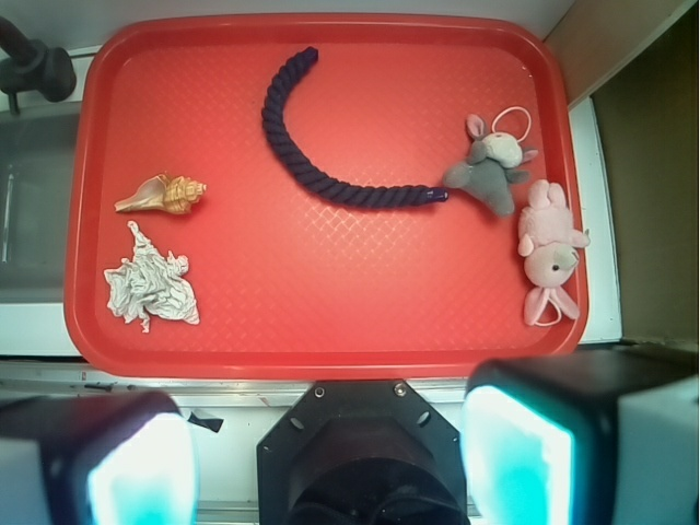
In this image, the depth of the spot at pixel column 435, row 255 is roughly 30.5 cm.
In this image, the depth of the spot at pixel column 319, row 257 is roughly 30.4 cm.
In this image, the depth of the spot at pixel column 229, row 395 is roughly 29.5 cm.
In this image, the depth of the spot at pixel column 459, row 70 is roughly 32.4 cm.
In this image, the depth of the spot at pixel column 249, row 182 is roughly 30.9 cm.
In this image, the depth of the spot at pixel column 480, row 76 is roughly 32.4 cm.
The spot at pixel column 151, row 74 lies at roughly 32.0 cm from the camera.
